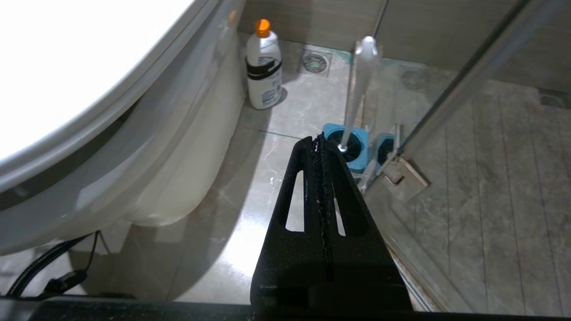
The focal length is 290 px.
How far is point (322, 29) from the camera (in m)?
0.859
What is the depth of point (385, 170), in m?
0.446
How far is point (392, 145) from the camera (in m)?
0.430
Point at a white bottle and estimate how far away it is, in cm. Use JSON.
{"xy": [264, 67], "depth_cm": 66.1}
